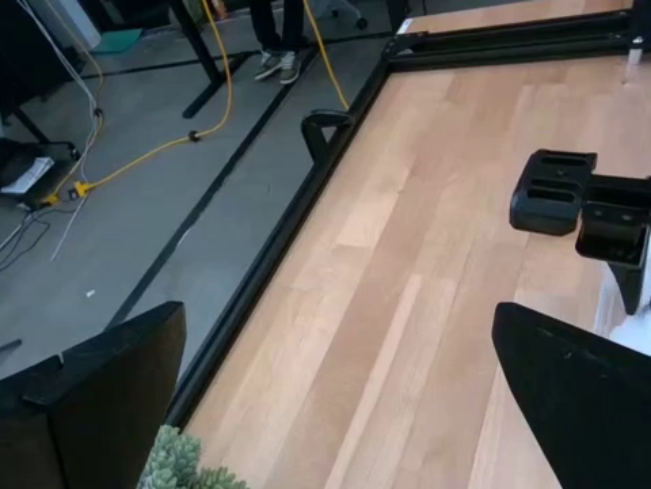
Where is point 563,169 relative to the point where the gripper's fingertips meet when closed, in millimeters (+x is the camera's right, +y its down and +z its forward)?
(119, -59, 124)

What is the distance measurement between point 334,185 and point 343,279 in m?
0.155

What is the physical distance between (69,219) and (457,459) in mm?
2815

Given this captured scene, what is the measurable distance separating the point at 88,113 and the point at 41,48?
92.4 cm

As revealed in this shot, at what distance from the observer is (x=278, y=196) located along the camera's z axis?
2082 mm

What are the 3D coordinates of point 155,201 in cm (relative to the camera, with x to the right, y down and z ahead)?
(-95.2, -23.9, 239.8)

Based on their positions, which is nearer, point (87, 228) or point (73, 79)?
point (87, 228)

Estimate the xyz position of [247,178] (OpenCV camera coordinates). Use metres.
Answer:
(-0.408, -0.341, 2.268)

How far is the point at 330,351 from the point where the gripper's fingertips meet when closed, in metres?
0.305

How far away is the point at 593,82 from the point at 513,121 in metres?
0.103

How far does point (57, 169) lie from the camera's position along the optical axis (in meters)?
3.009

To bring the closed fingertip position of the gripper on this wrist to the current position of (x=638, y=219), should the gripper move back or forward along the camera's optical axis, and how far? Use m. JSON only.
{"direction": "forward", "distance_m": 0.112}

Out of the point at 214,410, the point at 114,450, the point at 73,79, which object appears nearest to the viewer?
the point at 114,450

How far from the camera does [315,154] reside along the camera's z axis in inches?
25.02

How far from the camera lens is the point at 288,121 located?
8.283 ft

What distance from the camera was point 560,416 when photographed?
9.2cm

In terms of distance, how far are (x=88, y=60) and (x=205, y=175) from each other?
128.96 inches

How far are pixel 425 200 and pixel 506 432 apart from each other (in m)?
0.256

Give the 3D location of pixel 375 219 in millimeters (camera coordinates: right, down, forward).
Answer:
(55, -28, 501)

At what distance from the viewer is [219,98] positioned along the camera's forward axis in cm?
305.7

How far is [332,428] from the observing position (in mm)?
355

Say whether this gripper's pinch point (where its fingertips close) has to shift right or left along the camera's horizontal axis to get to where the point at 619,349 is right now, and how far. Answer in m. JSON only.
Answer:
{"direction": "right", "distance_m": 0.049}

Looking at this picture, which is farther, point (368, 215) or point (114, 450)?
point (368, 215)

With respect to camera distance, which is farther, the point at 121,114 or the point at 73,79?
the point at 73,79

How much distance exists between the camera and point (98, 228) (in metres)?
2.400

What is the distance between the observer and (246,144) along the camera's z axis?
8.145 ft

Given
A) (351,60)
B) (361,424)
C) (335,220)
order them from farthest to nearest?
(351,60), (335,220), (361,424)
